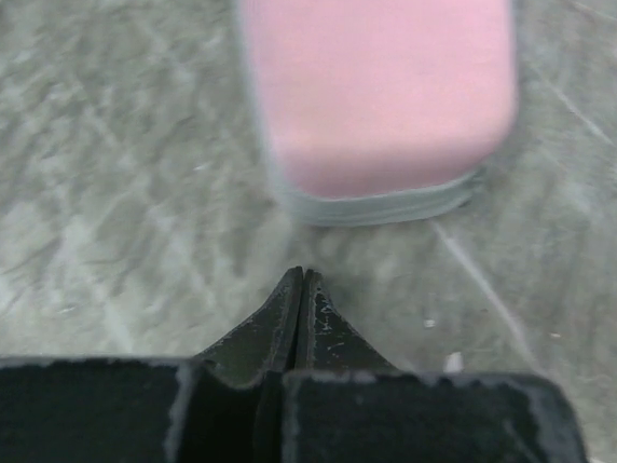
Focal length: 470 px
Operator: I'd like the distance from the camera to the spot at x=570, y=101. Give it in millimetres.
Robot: ~177 millimetres.
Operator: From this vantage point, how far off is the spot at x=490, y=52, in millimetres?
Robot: ~129 millimetres.
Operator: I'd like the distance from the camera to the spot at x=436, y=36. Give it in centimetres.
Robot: ~12.8 centimetres.
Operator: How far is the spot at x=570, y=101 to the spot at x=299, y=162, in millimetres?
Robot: ~121 millimetres.
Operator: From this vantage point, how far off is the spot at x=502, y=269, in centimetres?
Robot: ~16.0 centimetres.
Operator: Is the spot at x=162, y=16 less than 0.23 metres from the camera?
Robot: Yes.
